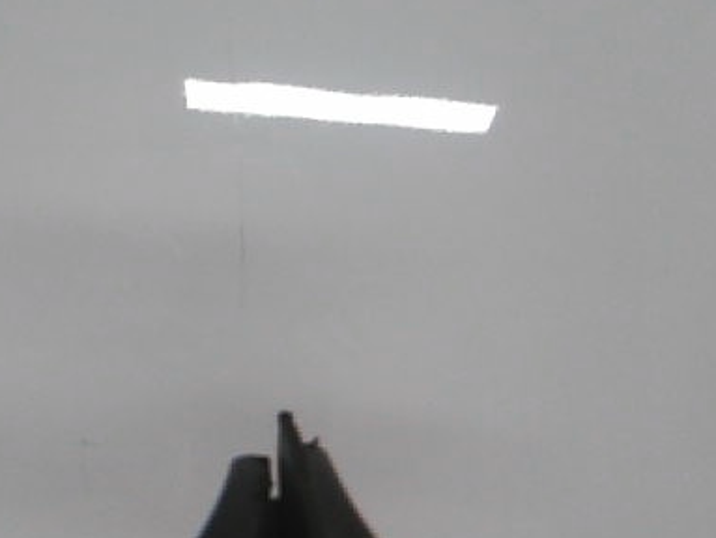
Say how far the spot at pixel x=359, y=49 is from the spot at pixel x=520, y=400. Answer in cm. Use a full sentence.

distance from the spot at pixel x=359, y=49 to the spot at pixel x=520, y=400 is roughly 12.9 centimetres

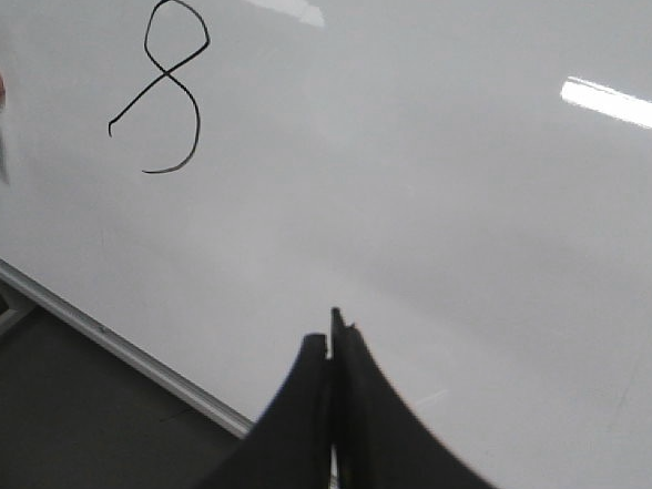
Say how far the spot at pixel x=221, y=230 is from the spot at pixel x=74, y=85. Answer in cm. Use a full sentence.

distance from the spot at pixel x=221, y=230 to the spot at pixel x=74, y=85 is roughly 17.2 centimetres

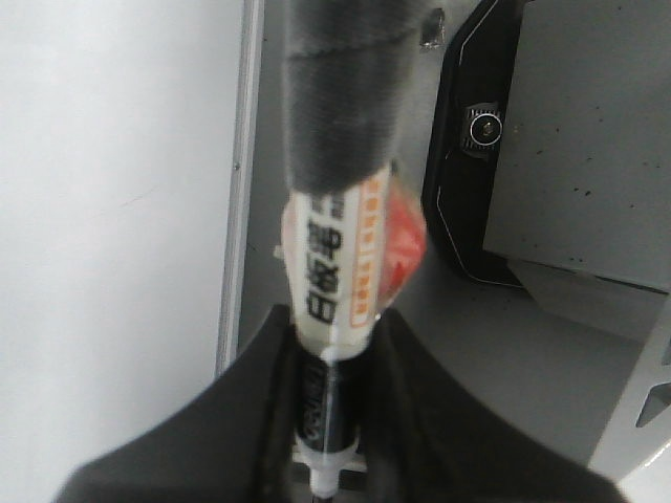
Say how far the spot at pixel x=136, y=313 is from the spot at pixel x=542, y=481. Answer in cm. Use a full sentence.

distance from the spot at pixel x=136, y=313 to the spot at pixel x=542, y=481 is roughly 28.3 centimetres

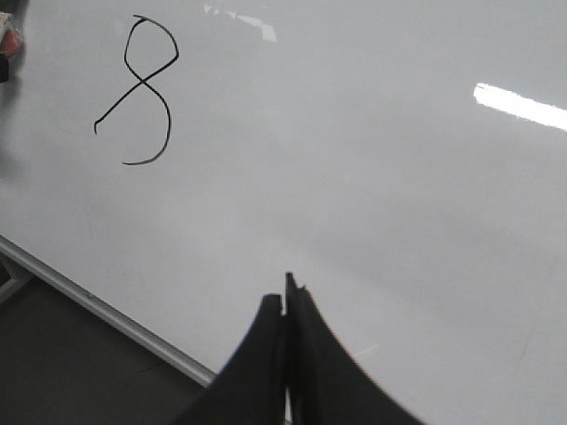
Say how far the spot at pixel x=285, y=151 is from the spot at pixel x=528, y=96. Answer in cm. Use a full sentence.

distance from the spot at pixel x=285, y=151 to the spot at pixel x=528, y=96 is roughly 16.4 centimetres

